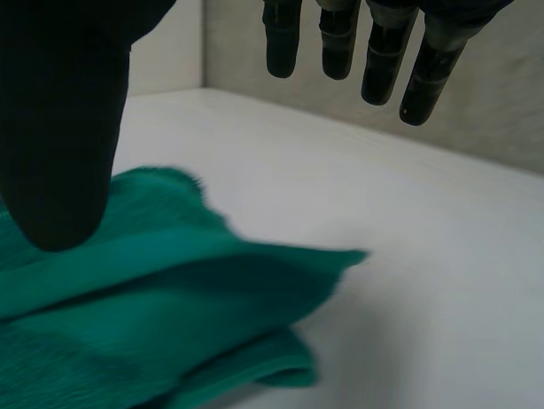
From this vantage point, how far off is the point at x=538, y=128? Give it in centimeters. ~52.1 centimeters
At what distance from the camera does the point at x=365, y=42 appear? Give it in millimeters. ~629 millimeters
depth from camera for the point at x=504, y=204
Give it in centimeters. ~42.2 centimeters
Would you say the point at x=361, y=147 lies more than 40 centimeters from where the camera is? Yes
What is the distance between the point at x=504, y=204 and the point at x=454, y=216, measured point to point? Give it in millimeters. ~95 millimeters
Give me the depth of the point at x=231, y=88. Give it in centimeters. ~86.5 centimeters
